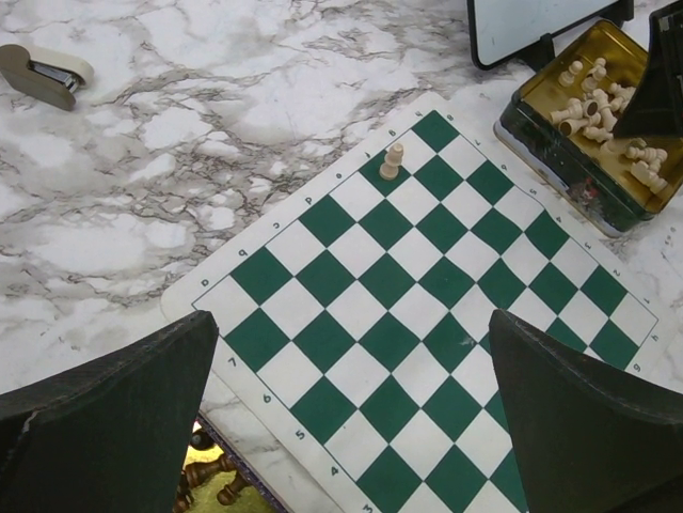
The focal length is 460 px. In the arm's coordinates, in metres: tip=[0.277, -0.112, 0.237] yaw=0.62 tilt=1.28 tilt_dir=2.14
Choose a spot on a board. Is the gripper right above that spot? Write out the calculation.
Board: pixel (351, 291)
Where the gripper would land: (311, 400)
Error right in the image ≈ 0.029 m
Error up in the image ≈ 0.086 m
Image right, in the arm's axes = (cos(yaw), sin(yaw)) = (cos(0.62), sin(0.62)) = (0.814, 0.581)
Image up, in the arm's axes = (-sin(yaw), cos(yaw)) = (-0.581, 0.814)
Move = error right × image right + error up × image up = 0.029 × (0.814, 0.581) + 0.086 × (-0.581, 0.814) = (-0.026, 0.087) m
New position = tip + move = (0.277, -0.112) + (-0.026, 0.087) = (0.251, -0.025) m
Distance to move = √((-0.026)² + 0.087²) = 0.091 m
Lined up (within 0.02 m)? 0.091 ≥ 0.02, so no
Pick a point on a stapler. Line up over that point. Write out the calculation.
Stapler: pixel (47, 74)
Where the gripper would land: (311, 400)
Error right in the image ≈ -0.231 m
Error up in the image ≈ 0.251 m
Image right, in the arm's axes = (cos(yaw), sin(yaw)) = (cos(0.62), sin(0.62)) = (0.814, 0.581)
Image up, in the arm's axes = (-sin(yaw), cos(yaw)) = (-0.581, 0.814)
Move = error right × image right + error up × image up = -0.231 × (0.814, 0.581) + 0.251 × (-0.581, 0.814) = (-0.334, 0.070) m
New position = tip + move = (0.277, -0.112) + (-0.334, 0.070) = (-0.057, -0.042) m
Distance to move = √((-0.334)² + 0.070²) = 0.341 m
Already lined up (within 0.02 m)? 0.341 ≥ 0.02, so no
